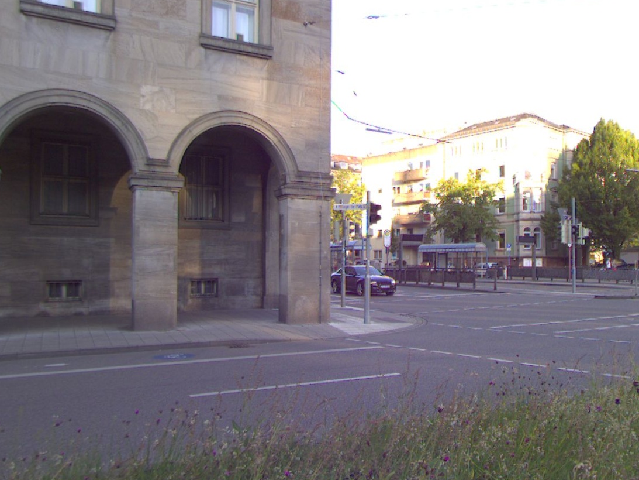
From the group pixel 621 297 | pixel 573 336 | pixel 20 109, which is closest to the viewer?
pixel 573 336

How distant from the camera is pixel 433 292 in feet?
88.2

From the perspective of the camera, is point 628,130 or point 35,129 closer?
point 35,129

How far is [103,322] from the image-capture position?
14090 mm

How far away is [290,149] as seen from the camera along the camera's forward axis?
15.0 meters

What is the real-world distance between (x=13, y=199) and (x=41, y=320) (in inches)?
133

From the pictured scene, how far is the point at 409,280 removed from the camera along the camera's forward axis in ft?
117

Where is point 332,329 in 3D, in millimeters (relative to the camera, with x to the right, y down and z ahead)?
(351, 2059, 13842)

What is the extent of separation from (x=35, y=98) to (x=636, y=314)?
52.9ft

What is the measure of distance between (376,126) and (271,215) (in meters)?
15.5

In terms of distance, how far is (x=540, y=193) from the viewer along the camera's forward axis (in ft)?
198

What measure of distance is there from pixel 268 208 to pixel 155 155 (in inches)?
198

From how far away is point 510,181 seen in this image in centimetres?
6245

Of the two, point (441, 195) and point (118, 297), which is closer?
point (118, 297)

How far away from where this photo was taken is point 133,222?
44.3 feet

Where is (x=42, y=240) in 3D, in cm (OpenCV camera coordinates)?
(-712, 1, 1599)

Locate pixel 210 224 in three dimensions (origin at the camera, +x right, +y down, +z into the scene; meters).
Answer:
(-3.20, -0.45, 17.68)

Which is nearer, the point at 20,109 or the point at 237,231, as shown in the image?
the point at 20,109

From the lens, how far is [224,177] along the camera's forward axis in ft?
58.7

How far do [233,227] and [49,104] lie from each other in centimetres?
616

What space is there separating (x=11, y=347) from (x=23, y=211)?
578cm

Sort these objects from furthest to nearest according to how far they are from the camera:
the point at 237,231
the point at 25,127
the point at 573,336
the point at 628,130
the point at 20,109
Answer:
1. the point at 628,130
2. the point at 237,231
3. the point at 25,127
4. the point at 20,109
5. the point at 573,336

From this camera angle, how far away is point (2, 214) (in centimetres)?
1567
